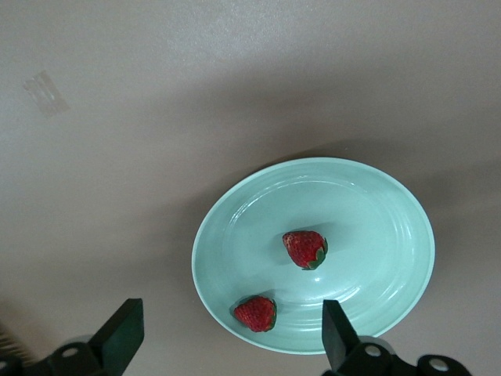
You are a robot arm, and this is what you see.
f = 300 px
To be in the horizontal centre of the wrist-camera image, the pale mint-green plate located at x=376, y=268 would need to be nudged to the left.
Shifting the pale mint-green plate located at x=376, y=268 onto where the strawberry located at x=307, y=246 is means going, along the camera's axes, 6.9 centimeters to the left, 2.6 centimeters up and 3.2 centimeters back.
